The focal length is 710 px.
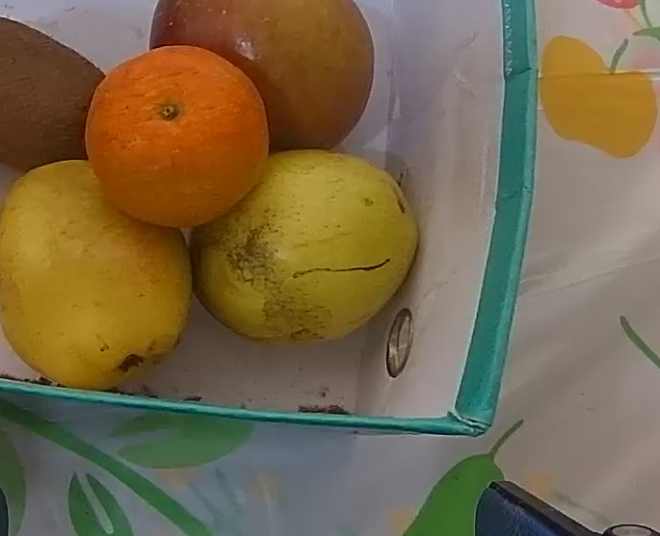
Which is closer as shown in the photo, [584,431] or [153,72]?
[153,72]

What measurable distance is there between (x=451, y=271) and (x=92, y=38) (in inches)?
6.29

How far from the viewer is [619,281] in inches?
10.35

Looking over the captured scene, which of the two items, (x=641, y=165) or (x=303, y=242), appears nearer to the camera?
(x=303, y=242)

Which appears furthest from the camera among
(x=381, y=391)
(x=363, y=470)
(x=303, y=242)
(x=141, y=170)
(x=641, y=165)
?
(x=641, y=165)

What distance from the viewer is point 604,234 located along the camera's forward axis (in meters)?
0.266

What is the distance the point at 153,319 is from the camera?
17.7 centimetres

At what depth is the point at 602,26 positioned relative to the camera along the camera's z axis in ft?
0.952

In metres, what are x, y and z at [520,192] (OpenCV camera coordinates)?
(0.039, -0.015, 0.142)

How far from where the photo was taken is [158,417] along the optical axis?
8.66 inches

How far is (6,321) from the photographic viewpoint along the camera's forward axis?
0.178 metres

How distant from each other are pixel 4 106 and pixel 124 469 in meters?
0.120

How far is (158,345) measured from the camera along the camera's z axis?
18.1 cm

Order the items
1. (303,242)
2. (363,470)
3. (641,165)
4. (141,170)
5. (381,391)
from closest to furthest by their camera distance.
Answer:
(141,170), (303,242), (381,391), (363,470), (641,165)

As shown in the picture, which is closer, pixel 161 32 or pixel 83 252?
pixel 83 252

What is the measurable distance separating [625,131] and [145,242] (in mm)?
205

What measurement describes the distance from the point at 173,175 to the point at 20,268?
4.9 cm

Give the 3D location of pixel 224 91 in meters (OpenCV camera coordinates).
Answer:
(-0.024, -0.041, 0.162)

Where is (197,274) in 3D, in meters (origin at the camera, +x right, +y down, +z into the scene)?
(-0.036, 0.002, 0.196)

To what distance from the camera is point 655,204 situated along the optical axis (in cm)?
27.4

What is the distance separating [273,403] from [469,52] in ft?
0.402

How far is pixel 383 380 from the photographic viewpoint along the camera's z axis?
0.681 feet

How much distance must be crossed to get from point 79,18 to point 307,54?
0.109 metres
